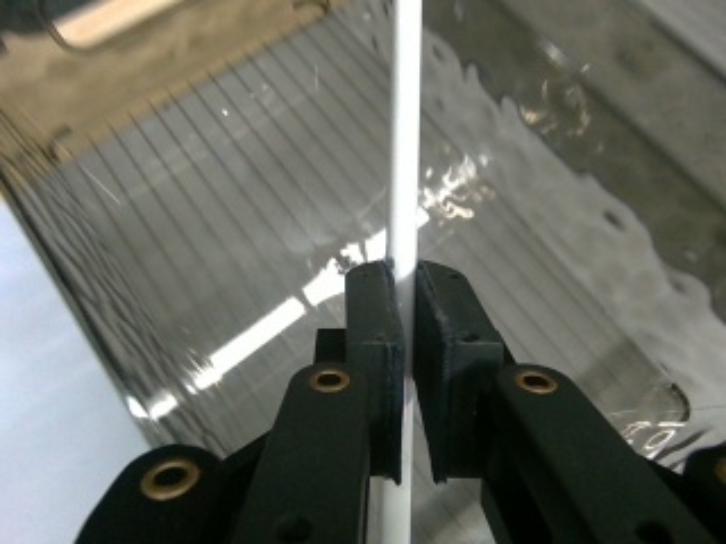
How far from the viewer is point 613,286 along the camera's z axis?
206 mm

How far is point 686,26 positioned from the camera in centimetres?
25.0

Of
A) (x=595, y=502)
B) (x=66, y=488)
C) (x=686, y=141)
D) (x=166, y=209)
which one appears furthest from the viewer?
(x=686, y=141)

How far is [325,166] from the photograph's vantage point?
21.7cm

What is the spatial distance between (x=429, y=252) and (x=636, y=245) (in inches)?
3.54

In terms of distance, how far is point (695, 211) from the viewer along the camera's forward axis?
0.218 meters

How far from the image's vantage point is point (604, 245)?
21.2cm

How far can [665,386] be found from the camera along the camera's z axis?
0.195 metres

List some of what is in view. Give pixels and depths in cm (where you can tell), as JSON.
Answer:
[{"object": "ribbed bin floor", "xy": [218, 227], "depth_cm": 20.7}, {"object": "chopstick", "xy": [404, 137]}]

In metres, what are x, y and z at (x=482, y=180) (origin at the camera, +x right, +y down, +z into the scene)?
(0.053, -0.041, 0.219)

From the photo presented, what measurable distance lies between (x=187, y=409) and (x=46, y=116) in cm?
14.3

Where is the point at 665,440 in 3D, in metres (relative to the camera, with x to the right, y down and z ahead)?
(0.117, 0.065, 0.189)

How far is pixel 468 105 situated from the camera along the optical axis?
0.756 feet

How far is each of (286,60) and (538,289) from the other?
0.156m

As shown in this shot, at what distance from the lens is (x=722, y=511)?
0.174 ft

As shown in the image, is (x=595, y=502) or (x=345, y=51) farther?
(x=345, y=51)

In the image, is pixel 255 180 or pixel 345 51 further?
pixel 345 51

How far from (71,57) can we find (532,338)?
23.1 cm
